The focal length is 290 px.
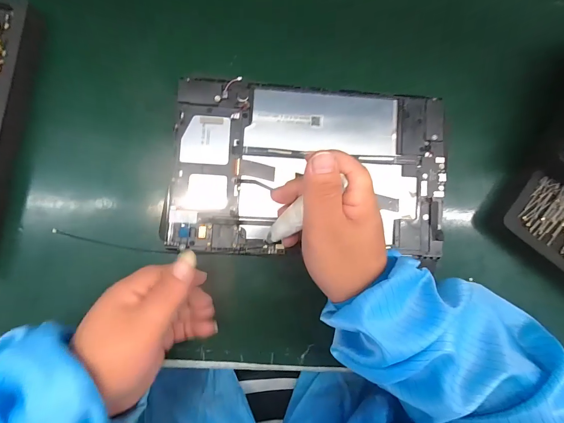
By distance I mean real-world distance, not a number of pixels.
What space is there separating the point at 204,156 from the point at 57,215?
0.472ft

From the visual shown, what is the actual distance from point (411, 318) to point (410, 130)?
16.4 cm

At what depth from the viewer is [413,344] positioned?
16.8 centimetres

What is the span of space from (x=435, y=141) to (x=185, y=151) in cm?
22.3

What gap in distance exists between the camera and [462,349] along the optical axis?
0.18m

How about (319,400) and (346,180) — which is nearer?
(346,180)

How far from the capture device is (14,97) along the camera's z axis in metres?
0.25

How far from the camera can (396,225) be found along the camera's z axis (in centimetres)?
25.4

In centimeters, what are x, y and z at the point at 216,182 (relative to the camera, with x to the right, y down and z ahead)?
(-5.7, -2.5, 24.8)

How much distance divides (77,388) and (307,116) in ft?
0.81

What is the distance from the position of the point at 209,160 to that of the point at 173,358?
18.1cm

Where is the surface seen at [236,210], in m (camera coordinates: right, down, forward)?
(-0.039, -0.001, 0.246)

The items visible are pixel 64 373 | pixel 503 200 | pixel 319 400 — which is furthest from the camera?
pixel 503 200

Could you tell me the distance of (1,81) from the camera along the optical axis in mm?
249

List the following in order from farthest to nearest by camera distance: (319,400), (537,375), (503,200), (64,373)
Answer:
(503,200), (319,400), (537,375), (64,373)

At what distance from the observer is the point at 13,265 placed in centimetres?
25.4

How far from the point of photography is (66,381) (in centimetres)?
15.5

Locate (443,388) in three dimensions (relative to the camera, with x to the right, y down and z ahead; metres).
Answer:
(0.097, 0.106, 0.172)

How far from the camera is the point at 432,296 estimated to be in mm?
191

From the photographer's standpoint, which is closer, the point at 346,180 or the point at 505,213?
the point at 346,180

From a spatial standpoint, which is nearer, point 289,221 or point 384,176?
point 289,221

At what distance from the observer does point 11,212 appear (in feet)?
0.86
